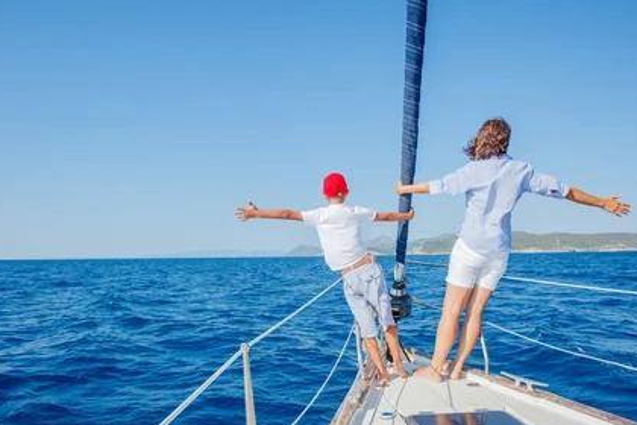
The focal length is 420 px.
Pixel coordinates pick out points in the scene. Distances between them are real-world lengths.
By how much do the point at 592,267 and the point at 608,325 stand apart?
3028 cm

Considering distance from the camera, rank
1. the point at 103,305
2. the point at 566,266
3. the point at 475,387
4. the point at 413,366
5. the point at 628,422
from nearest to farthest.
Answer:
1. the point at 628,422
2. the point at 475,387
3. the point at 413,366
4. the point at 103,305
5. the point at 566,266

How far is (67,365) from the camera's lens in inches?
299

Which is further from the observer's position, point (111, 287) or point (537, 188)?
point (111, 287)

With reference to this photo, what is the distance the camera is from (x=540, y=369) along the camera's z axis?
701 cm

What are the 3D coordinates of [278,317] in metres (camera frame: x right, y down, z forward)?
(-1.20, 3.11, 12.13)

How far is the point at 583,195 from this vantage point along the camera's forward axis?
2958 millimetres

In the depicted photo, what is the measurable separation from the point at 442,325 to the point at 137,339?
863cm

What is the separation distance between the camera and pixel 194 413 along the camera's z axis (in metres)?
5.38

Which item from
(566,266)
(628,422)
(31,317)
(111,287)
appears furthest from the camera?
(566,266)

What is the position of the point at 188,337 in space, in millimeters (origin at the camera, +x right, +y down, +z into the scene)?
(-3177, 3066, 9969)

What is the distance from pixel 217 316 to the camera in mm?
13125

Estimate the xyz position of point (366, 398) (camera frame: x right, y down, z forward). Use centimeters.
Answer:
(38, 148, 330)

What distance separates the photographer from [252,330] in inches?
417

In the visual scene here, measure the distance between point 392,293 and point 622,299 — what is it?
1498 cm

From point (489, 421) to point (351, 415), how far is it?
926 millimetres

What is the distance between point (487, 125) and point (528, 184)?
51cm

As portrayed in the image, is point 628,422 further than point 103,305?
No

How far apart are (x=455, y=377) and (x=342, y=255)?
1.49 metres

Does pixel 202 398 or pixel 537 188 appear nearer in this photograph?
pixel 537 188

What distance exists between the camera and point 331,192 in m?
3.46

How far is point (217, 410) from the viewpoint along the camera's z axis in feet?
18.1

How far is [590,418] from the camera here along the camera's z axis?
2824 mm
